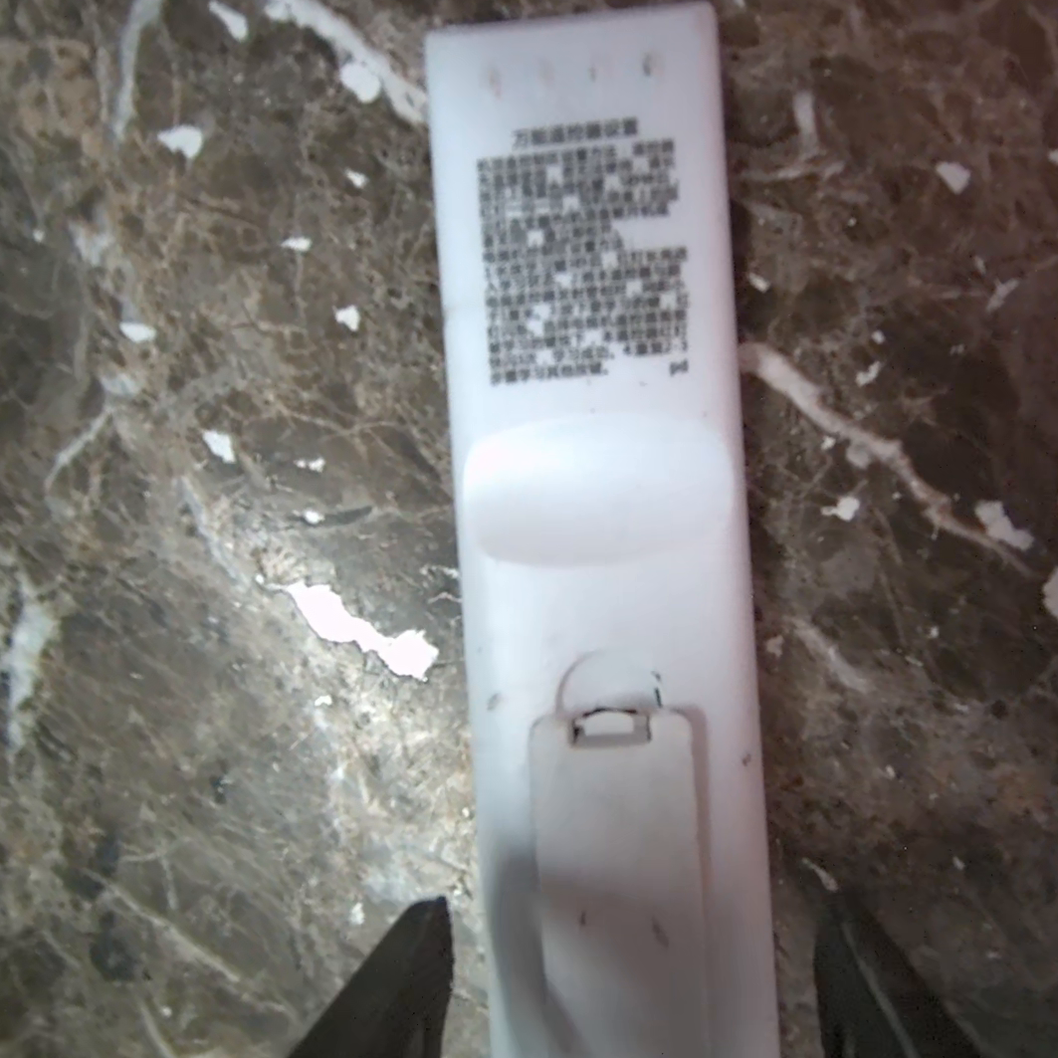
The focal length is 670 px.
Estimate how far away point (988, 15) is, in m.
0.122
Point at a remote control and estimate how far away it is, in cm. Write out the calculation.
Position in the image: (603, 516)
Edges: (462, 585), (749, 566)
Size in the image = √((749 - 462)² + (585 - 566)²) = 288 px
True size ≈ 4.6 cm
Distance from the camera = focal length · true size / size in the image = 670 · 4.6 / 288 = 10.7 cm
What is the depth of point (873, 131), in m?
0.123
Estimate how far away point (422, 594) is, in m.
0.128
